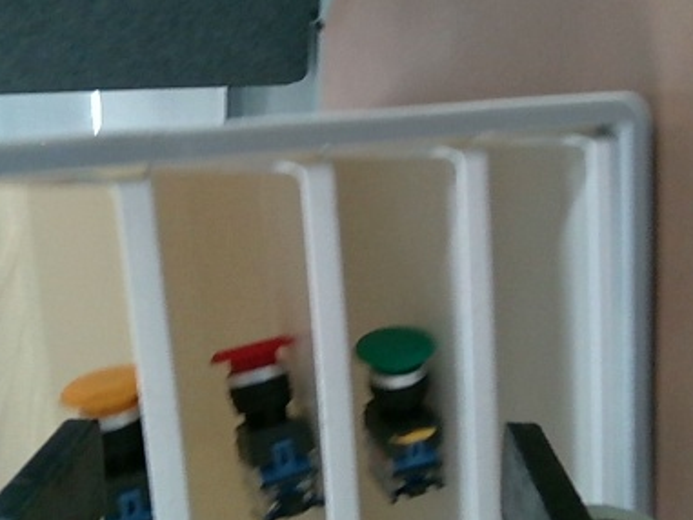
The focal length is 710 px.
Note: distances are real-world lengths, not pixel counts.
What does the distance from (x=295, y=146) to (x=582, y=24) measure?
18.3cm

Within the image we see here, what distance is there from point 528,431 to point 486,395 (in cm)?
16.4

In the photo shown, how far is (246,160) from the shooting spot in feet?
0.81

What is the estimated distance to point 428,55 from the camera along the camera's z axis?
0.50 m

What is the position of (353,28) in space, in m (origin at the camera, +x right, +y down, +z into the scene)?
(0.006, -0.209, 0.618)

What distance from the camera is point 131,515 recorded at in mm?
300

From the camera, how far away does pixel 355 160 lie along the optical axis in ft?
1.02

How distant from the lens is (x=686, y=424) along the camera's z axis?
12.58 inches

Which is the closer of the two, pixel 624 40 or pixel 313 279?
pixel 313 279

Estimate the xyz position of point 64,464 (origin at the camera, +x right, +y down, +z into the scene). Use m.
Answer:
(-0.054, 0.039, 0.137)

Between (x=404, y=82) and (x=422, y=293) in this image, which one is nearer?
(x=422, y=293)

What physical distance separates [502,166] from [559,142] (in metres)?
0.03

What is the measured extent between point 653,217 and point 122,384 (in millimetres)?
246

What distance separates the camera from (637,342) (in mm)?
327

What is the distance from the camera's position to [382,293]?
0.36 meters

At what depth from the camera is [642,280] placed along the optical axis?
1.056 feet

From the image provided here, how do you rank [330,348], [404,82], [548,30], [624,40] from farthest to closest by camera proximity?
[404,82]
[548,30]
[624,40]
[330,348]
